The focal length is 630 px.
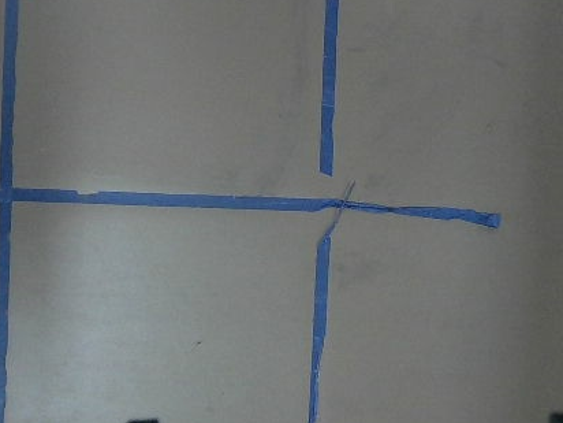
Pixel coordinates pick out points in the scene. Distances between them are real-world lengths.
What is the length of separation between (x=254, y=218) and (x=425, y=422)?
20.9 cm

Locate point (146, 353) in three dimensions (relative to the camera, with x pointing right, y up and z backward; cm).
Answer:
(-10.4, -11.1, -49.9)

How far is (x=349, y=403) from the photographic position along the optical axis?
1.636 feet

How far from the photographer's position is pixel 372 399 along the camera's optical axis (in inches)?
19.61

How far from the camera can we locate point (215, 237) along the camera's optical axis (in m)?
0.495

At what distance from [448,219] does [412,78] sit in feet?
0.372

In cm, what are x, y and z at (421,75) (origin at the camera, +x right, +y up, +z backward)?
(10.9, 10.5, -48.8)

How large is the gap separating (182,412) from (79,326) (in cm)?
10.4

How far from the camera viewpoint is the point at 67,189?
494 millimetres

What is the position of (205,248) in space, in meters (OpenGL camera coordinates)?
(-0.059, -0.029, -0.495)

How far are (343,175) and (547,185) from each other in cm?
16.0

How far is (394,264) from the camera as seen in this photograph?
494mm

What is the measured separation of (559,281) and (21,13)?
466 mm

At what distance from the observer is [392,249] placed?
49.3cm

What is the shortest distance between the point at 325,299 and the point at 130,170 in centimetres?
18.1

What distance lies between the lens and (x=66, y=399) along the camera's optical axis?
501 mm

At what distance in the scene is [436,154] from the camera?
49.0 centimetres

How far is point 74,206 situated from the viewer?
495mm
